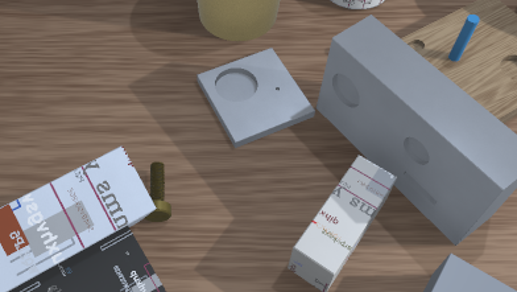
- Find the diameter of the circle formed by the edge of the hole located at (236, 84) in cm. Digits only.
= 4.0
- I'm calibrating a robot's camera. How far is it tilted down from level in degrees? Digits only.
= 58
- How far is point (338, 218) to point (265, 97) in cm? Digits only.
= 14.5
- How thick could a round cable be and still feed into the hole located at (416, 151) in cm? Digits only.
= 2.4
